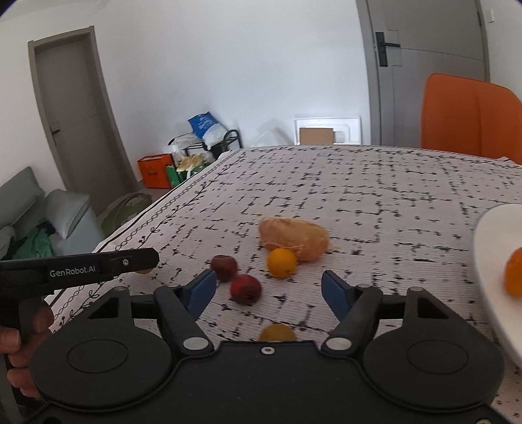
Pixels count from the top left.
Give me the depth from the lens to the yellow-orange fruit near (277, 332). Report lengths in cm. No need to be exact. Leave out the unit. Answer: 14
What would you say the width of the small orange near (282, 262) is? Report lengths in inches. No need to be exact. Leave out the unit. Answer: 1
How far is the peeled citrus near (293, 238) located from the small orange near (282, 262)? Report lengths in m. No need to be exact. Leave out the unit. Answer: 0.02
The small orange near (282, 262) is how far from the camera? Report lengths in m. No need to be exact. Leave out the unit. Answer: 0.19
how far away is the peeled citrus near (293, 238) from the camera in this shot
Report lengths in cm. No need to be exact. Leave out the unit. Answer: 21
